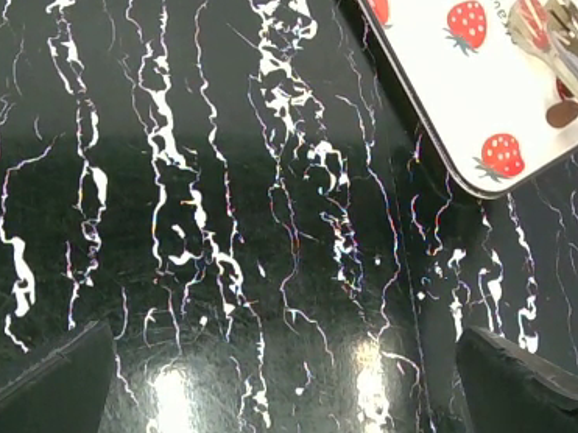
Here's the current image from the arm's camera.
What's the z-distance of the spot at (x=109, y=310) from the camera? Reply in plain English.
The range from the camera to the spot at (x=109, y=310) is 41.6 centimeters.
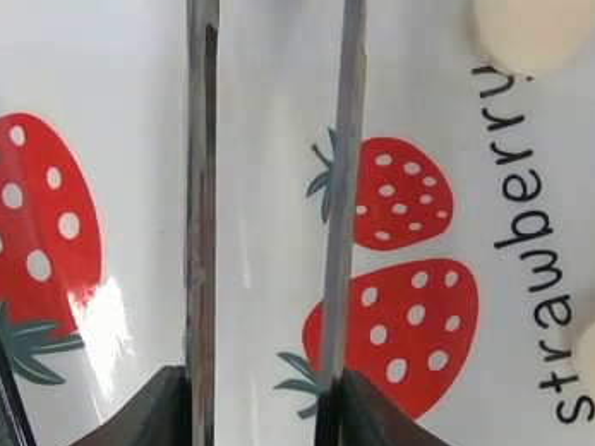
What's the z-distance of the spot at (x=48, y=170) from the camera? Reply in plain English.
The range from the camera to the spot at (x=48, y=170) is 20.0 centimeters.
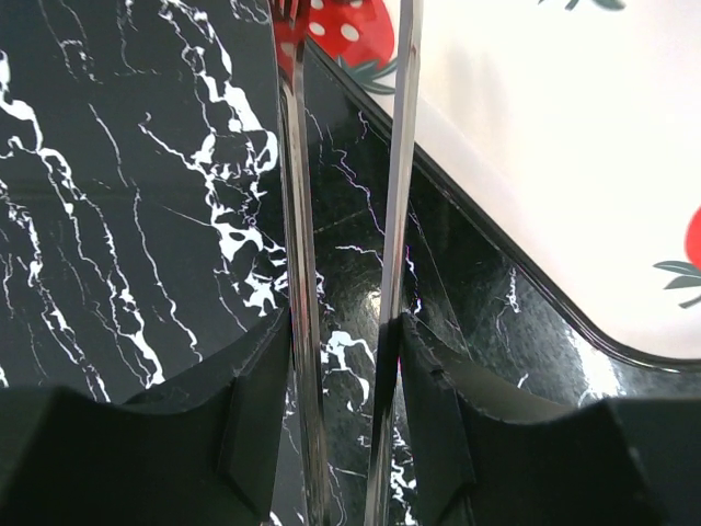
What's the z-distance of the spot at (x=585, y=261) from the camera? Reply in plain English.
The range from the camera to the spot at (x=585, y=261) is 17.7 centimeters.
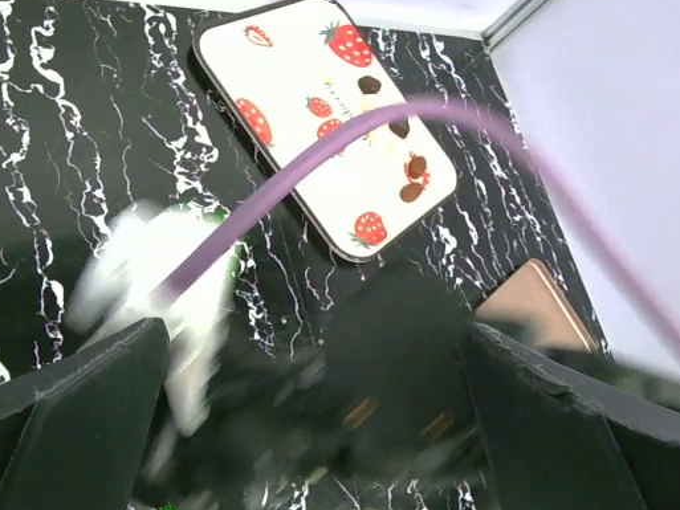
What's the z-distance of the spot at (x=8, y=159) from the camera? Reply in plain English.
The range from the camera to the spot at (x=8, y=159) is 47.9 centimeters.
